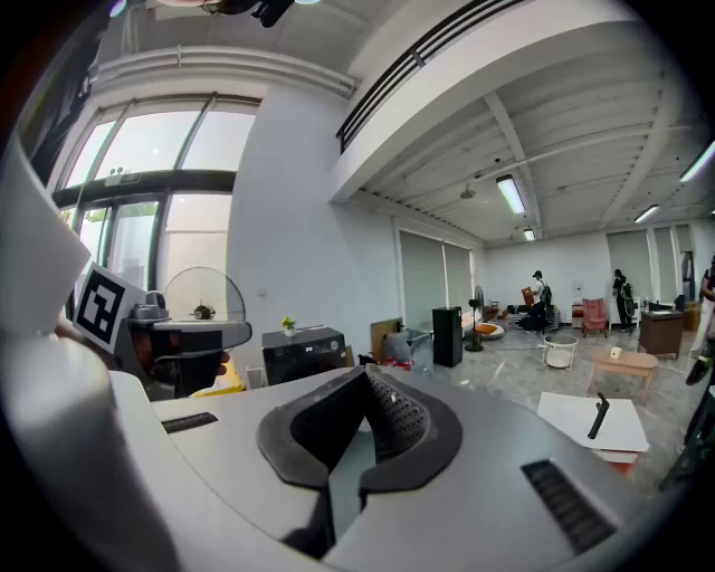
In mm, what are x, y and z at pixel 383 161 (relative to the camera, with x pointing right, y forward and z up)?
(185, 1392, 1171)

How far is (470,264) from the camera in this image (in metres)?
4.908

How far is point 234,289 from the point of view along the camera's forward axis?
1.445 meters

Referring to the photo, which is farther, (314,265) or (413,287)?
(413,287)

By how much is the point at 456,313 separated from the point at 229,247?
133.32 inches

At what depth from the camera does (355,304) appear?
7.370ft

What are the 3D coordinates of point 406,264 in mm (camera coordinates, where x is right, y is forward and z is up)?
(790, 3119, 381)

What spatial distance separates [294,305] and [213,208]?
161.6 cm

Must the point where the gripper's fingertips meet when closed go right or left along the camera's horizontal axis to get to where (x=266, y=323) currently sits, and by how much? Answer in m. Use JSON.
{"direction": "left", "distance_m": 1.024}

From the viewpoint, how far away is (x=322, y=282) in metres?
2.002

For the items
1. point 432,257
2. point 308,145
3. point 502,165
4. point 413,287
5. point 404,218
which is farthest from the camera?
point 432,257

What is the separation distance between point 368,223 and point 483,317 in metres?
4.556

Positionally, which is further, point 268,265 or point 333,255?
point 333,255

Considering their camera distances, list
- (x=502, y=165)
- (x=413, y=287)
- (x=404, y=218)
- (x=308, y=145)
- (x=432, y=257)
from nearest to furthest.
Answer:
(x=502, y=165) → (x=308, y=145) → (x=404, y=218) → (x=413, y=287) → (x=432, y=257)

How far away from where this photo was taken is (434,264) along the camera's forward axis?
367.1 centimetres

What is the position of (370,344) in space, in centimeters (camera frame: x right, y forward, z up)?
(8.7, 232.7, -86.3)

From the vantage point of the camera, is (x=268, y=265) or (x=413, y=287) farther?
(x=413, y=287)

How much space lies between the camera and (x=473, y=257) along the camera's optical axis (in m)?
4.845

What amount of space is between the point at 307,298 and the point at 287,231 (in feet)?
2.661

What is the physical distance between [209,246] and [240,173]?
921 mm

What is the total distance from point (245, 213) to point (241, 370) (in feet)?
5.447

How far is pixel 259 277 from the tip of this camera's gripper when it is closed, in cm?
185.9

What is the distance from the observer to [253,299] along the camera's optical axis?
155.2 centimetres

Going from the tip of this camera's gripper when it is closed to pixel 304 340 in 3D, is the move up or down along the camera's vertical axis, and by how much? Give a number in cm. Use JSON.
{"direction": "down", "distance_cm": 35.0}

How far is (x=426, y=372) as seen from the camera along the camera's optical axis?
7.080 ft

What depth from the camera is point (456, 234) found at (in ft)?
12.664

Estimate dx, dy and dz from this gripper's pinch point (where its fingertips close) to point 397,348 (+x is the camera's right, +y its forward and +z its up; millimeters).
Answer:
(455, 2090, -816)
